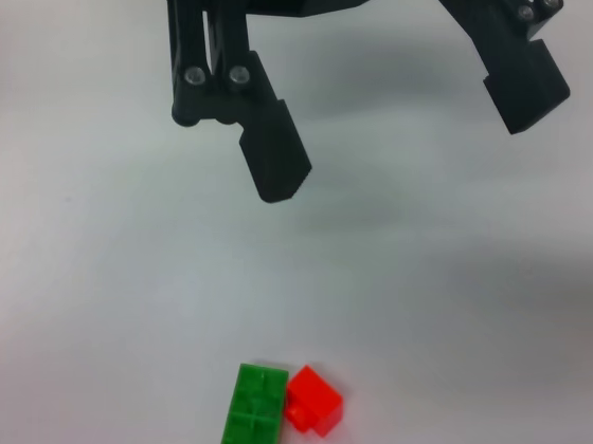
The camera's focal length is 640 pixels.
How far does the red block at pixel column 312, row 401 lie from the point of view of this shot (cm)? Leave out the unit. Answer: 19.9
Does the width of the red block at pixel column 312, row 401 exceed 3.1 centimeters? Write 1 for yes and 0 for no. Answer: 0
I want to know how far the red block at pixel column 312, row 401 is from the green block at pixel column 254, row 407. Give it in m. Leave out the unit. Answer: 0.018
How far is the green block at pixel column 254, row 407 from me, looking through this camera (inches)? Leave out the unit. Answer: 8.0
